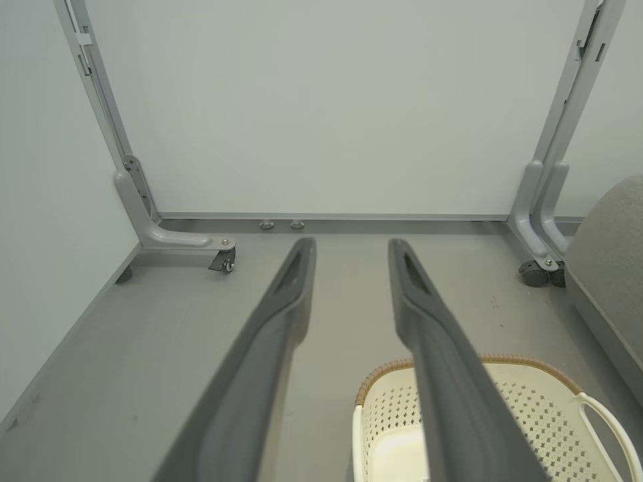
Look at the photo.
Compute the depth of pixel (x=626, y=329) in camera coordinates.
48.1 centimetres.

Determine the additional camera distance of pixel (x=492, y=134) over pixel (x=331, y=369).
11.8 centimetres.

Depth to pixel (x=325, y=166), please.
78.4 centimetres.

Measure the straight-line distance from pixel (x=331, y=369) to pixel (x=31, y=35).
70.1 centimetres.

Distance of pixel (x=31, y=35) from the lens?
46.2 centimetres.

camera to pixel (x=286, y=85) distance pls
67.6 centimetres.

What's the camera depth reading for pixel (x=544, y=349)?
61.3 centimetres.

